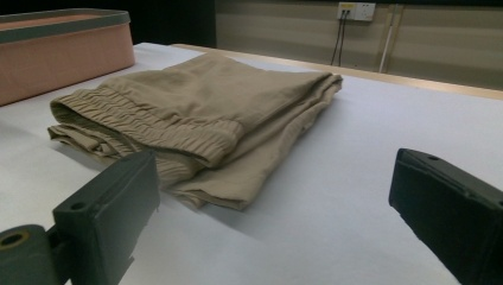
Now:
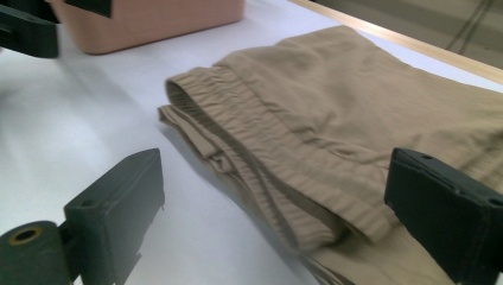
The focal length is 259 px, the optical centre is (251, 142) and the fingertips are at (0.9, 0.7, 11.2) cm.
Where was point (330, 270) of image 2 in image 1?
[187, 190]
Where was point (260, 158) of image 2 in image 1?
[130, 135]
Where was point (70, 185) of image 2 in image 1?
out of view
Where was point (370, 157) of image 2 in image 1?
[215, 118]
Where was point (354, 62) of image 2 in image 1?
[215, 71]
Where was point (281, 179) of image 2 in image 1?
[145, 144]
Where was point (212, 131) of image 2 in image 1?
[93, 129]
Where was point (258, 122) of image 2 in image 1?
[130, 116]
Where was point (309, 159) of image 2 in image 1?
[170, 130]
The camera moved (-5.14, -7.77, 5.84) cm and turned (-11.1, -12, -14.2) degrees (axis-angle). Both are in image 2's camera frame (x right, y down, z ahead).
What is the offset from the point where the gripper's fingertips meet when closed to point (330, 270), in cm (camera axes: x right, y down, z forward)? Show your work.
In image 1: (187, 190)
Lens distortion: small
Without the rotation = (187, 190) rotated by (11.1, 12, 14.2) degrees = (239, 129)
Parallax in y = 129 - 270 = -141 px
Pixels from centre = 129 - 142 = -13 px
Depth = (focal length * move down - pixels from centre * move ahead) / parallax = (259 * (-7.77) - (-13) * 5.84) / (-141) = (-2012.43 - (-75.92)) / (-141) = -1936.51 / (-141) = 13.7 cm
Right of the camera = (x - centre x) * depth / focal length = (330 - 251) * 13.7 / 259 = 4.2 cm
Down from the camera = (y - centre y) * depth / focal length = (270 - 142) * 13.7 / 259 = 6.8 cm
From the fingertips = (right, down, depth) - fingertips = (4.2, 6.8, 13.7) - (0.9, 0.7, 11.2) = (3.3, 6.1, 2.5) cm
Between the fingers? no
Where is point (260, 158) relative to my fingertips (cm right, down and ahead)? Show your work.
In image 1: (130, 135)
Lens distortion: small
Without the rotation = (130, 135) rotated by (11.1, 12, 14.2) degrees = (199, 64)
Parallax in y = 64 - 158 = -94 px
Pixels from centre = 64 - 142 = -78 px
Depth = (focal length * move down - pixels from centre * move ahead) / parallax = (259 * (-7.77) - (-78) * 5.84) / (-94) = (-2012.43 - (-455.52)) / (-94) = -1556.91 / (-94) = 16.6 cm
Right of the camera = (x - centre x) * depth / focal length = (260 - 251) * 16.6 / 259 = 0.6 cm
Down from the camera = (y - centre y) * depth / focal length = (158 - 142) * 16.6 / 259 = 1.0 cm
From the fingertips = (right, down, depth) - fingertips = (0.6, 1.0, 16.6) - (0.9, 0.7, 11.2) = (-0.3, 0.3, 5.4) cm
Between the fingers? no
